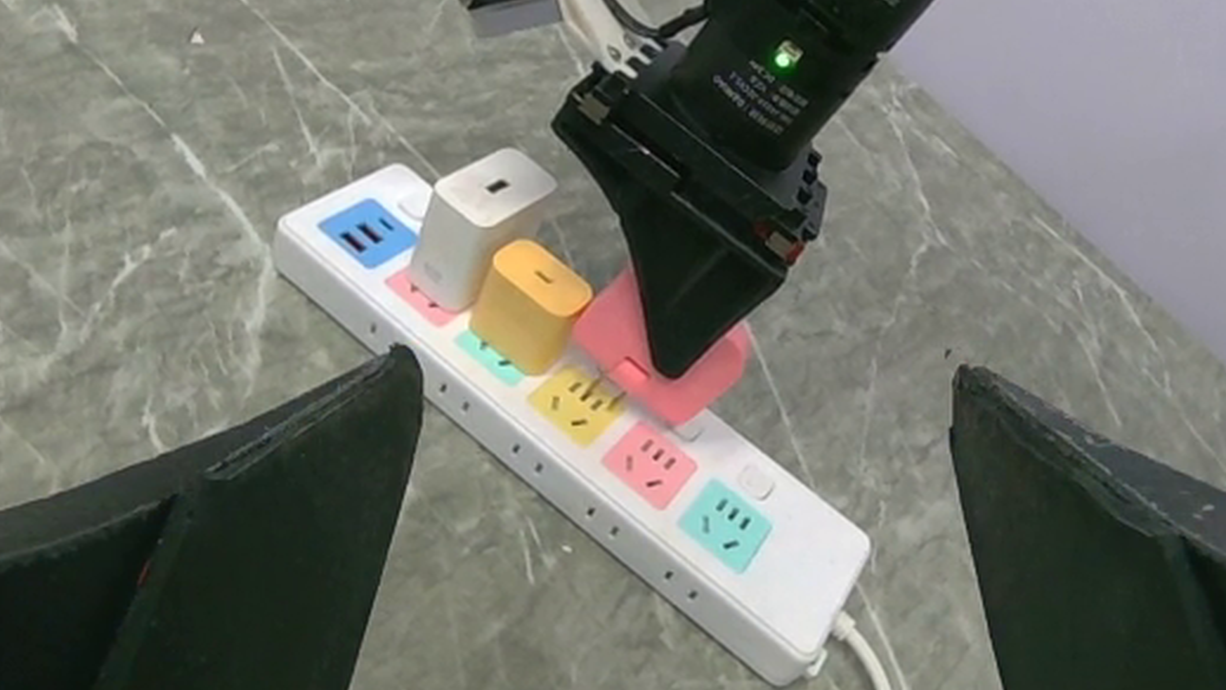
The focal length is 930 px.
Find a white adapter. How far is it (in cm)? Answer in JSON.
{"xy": [490, 204], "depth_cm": 39.2}
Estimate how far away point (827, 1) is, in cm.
29.4
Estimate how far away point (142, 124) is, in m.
0.45
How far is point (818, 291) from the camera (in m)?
0.59
